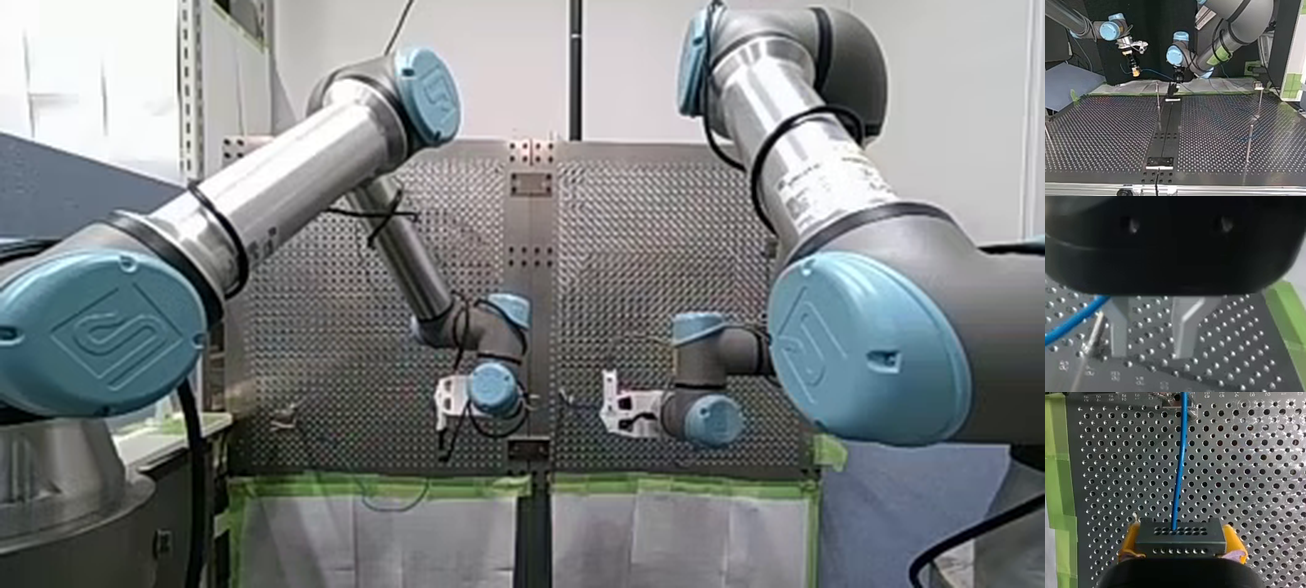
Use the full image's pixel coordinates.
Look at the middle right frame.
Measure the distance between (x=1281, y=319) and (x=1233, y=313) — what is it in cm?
6.2

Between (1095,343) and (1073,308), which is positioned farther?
(1073,308)

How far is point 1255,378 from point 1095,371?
0.477 ft

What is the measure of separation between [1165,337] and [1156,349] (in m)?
0.02

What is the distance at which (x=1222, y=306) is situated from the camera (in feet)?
1.46

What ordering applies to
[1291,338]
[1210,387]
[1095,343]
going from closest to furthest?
[1095,343] → [1210,387] → [1291,338]

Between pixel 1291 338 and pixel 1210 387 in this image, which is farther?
pixel 1291 338

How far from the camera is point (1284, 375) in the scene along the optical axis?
1.290 feet

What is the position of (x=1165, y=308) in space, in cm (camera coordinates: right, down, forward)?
(-1.0, 1.3, 40.5)

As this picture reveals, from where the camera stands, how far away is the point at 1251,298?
18.90 inches

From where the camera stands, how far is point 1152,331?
371 millimetres

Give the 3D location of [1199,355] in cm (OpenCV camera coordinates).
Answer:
(2.1, 5.3, 37.0)

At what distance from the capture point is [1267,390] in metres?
0.37

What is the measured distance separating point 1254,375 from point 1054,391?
180 mm

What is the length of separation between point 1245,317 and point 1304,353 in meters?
0.07

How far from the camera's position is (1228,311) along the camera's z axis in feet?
1.45

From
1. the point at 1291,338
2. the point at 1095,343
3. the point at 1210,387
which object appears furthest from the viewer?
the point at 1291,338

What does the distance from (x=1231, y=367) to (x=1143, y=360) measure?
0.276ft

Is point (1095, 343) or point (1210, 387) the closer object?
point (1095, 343)

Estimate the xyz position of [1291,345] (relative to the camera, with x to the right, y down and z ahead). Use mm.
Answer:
(115, 52, 437)

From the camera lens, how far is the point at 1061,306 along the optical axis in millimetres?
349

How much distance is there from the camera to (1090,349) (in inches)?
12.56

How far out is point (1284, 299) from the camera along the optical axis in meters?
0.51
